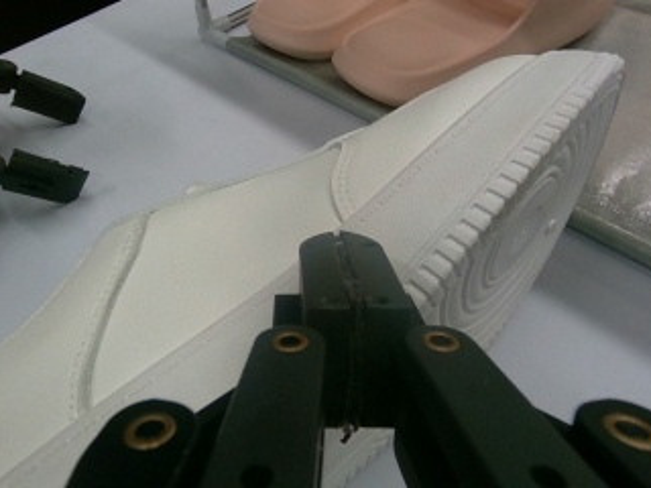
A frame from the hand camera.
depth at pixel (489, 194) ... 12 centimeters
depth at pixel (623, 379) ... 19 centimeters
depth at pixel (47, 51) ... 37 centimeters
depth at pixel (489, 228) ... 12 centimeters
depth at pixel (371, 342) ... 8 centimeters
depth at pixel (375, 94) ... 28 centimeters
